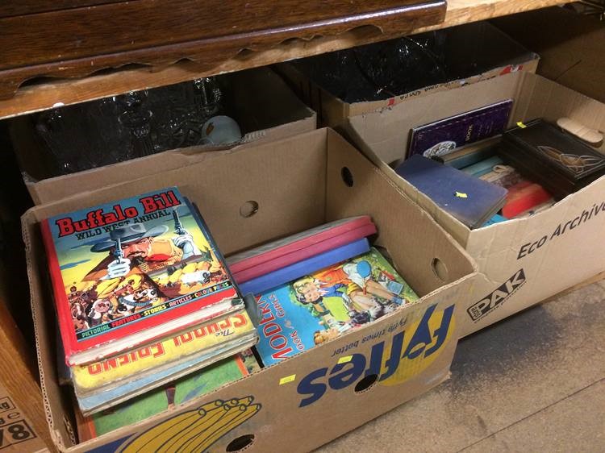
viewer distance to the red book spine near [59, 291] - 0.786 metres.
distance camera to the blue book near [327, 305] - 0.981 metres.
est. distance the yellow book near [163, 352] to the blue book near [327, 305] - 0.285 metres.
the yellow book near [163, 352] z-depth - 0.767 metres.
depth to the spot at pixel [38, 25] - 0.598 metres.
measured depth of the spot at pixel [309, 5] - 0.679 metres.
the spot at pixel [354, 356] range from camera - 0.815 metres.
